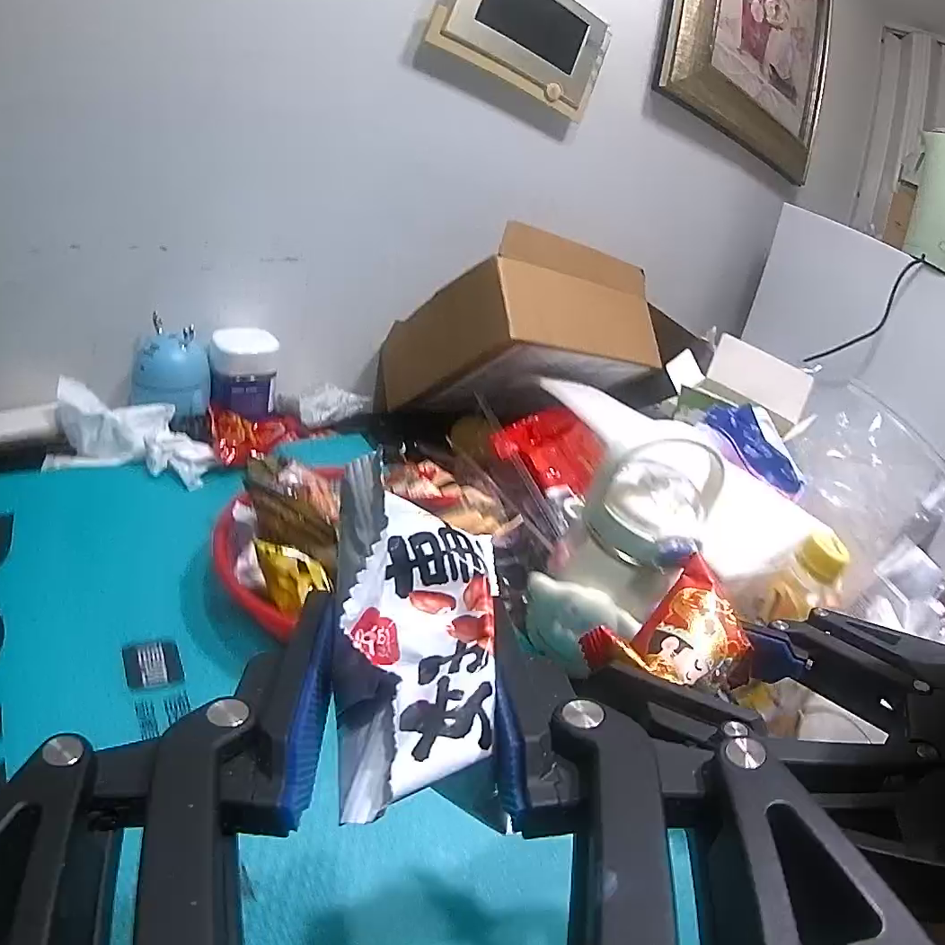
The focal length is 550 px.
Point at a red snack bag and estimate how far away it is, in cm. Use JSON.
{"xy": [693, 640], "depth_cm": 14.3}
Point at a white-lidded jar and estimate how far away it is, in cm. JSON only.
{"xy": [244, 352], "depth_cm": 52.9}
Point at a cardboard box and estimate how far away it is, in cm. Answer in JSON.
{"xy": [559, 307], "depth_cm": 49.9}
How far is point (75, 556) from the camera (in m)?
0.375
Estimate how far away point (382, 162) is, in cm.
53.8
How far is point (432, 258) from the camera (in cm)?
62.9
